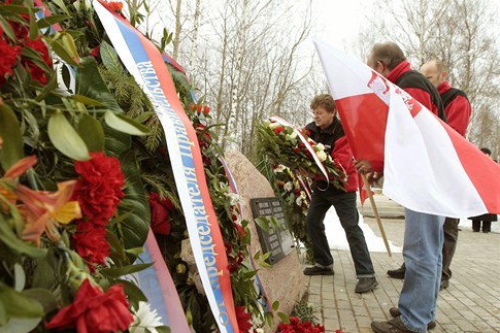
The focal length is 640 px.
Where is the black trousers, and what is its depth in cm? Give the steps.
Pixel: (347, 225)
Edges: (317, 190), (362, 276)
Size in the image = sqrt((362 - 317)^2 + (276 - 190)^2) = 97 px
True size: about 76.0 cm
Depth = focal length * true size / size in the image = 640 * 76.0 / 97 = 501.4 cm
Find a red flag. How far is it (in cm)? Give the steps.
Pixel: (409, 143)
Edges: (314, 42), (498, 211)
Size in the image = sqrt((498 - 314)^2 + (211 - 42)^2) = 250 px
True size: about 131.7 cm
Depth = focal length * true size / size in the image = 640 * 131.7 / 250 = 337.2 cm
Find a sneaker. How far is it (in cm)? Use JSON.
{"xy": [397, 330], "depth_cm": 388.3}
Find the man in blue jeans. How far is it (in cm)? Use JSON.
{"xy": [415, 222], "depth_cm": 369.1}
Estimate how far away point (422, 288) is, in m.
3.73
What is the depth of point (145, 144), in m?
2.47
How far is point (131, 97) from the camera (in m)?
2.45
